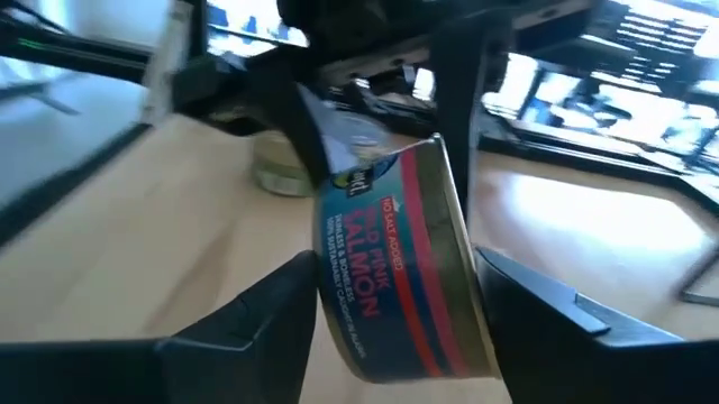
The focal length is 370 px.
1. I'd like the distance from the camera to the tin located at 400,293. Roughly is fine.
9 centimeters
